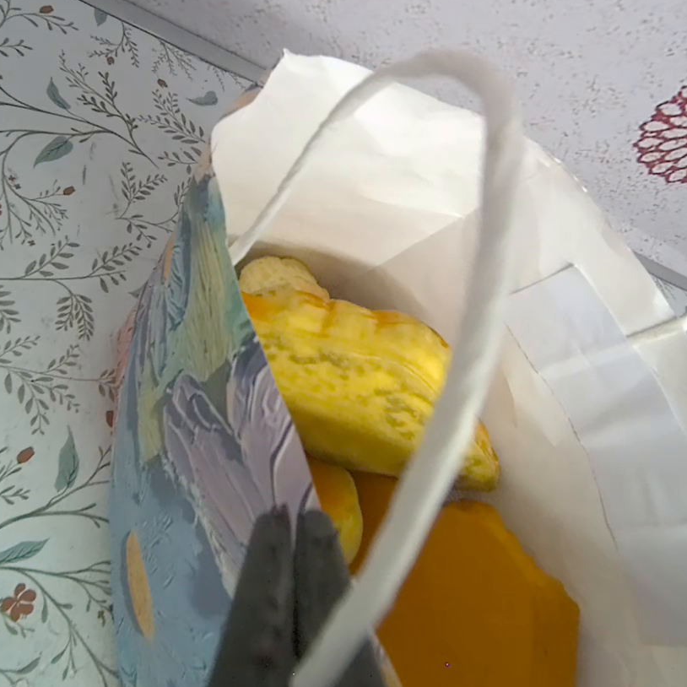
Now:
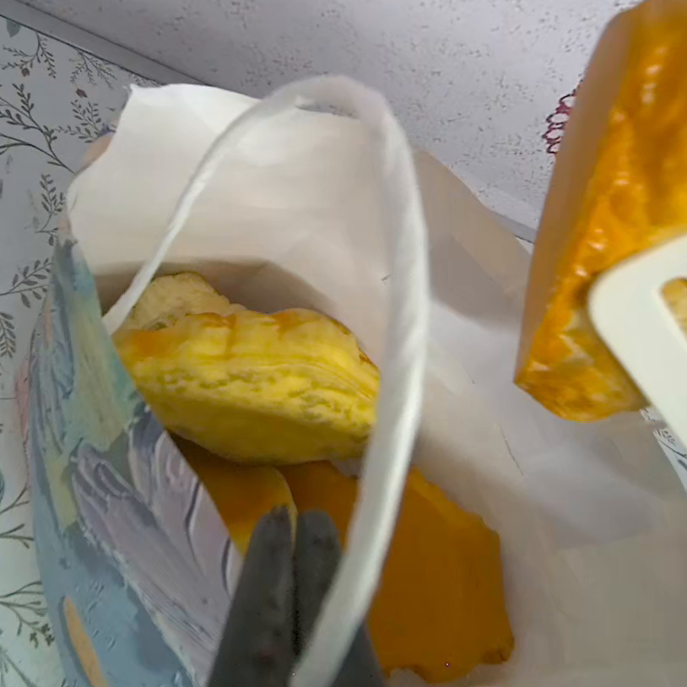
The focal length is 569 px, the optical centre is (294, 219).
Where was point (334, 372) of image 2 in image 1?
[425, 380]
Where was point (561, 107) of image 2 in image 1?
[657, 115]
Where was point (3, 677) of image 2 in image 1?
[72, 650]
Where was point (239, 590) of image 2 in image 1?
on the gripper
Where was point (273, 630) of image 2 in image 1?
on the gripper
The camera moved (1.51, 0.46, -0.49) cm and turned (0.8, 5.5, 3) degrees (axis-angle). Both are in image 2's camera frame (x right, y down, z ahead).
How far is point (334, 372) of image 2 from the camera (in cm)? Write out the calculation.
Same point in image 1: (425, 380)
Lens distortion: small, but non-square pixels can throw off triangulation
Depth ≈ 23.6 cm
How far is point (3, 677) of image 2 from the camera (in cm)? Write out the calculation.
Same point in image 1: (72, 650)
Lens distortion: small, but non-square pixels can throw off triangulation
Depth ≈ 29.3 cm
